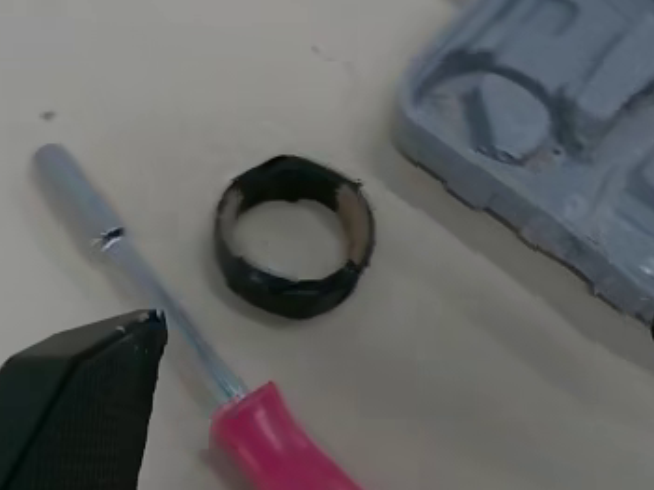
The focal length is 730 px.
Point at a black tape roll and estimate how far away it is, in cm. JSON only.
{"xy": [289, 177], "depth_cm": 19.3}
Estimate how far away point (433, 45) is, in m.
0.212
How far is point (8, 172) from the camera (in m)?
0.195
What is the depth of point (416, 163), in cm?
21.1
